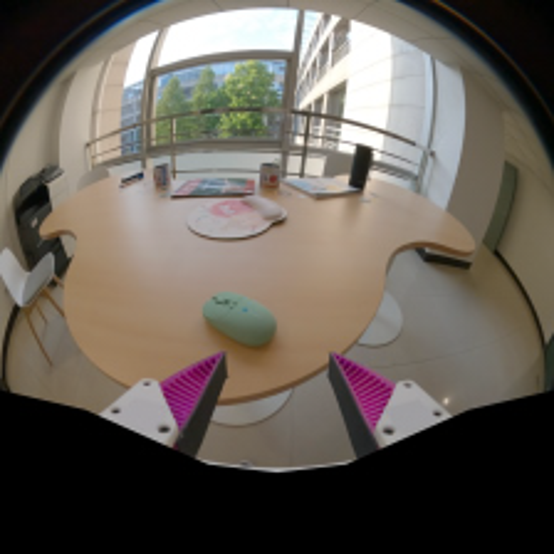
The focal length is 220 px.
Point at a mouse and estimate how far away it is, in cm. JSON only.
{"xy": [243, 320], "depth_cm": 24.7}
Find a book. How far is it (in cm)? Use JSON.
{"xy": [196, 186], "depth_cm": 69.3}
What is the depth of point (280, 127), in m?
1.689
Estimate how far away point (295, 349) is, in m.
0.257
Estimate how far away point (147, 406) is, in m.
0.071
